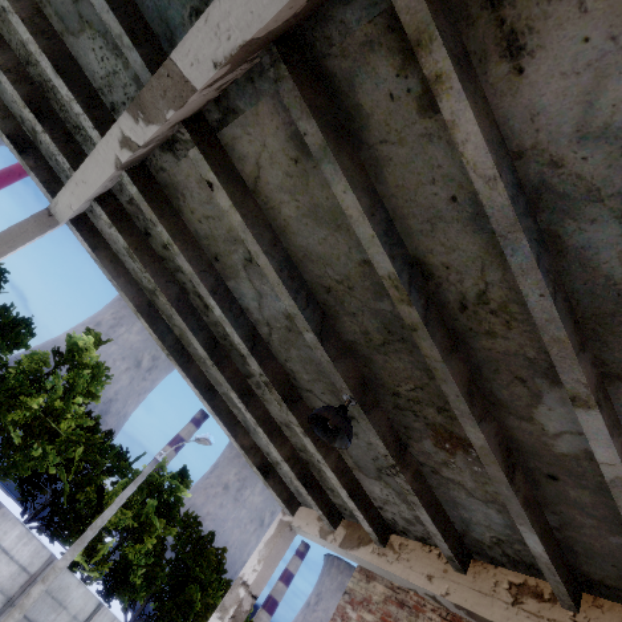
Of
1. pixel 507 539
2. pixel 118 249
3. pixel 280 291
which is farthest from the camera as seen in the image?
pixel 118 249

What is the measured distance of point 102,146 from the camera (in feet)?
13.0

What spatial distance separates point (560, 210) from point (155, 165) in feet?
13.0

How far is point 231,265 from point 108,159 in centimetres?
182

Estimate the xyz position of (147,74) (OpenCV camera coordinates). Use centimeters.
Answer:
(-147, -213, 353)

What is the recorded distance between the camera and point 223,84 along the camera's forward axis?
3238 mm

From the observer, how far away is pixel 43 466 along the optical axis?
66.4ft

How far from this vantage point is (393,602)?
7217 millimetres

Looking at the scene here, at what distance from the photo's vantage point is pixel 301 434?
6.23 metres

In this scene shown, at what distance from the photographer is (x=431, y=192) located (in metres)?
3.33

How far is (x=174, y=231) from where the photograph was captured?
4.92m

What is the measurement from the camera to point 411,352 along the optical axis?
453cm

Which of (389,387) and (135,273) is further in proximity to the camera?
(135,273)

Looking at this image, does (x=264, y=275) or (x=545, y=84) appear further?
(x=264, y=275)

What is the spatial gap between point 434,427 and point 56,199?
221 inches

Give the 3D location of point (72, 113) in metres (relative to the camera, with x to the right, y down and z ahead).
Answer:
(-2.97, -2.46, 4.80)

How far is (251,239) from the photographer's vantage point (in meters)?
4.22

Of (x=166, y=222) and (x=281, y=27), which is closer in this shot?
(x=281, y=27)

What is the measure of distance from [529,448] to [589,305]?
1.87 meters

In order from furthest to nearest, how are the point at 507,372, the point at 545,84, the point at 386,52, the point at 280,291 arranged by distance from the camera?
the point at 280,291 > the point at 507,372 > the point at 386,52 > the point at 545,84

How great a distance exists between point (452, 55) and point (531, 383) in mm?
2864

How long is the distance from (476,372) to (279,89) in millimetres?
3098

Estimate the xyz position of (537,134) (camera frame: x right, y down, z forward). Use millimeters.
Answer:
(1414, -1125, 2754)
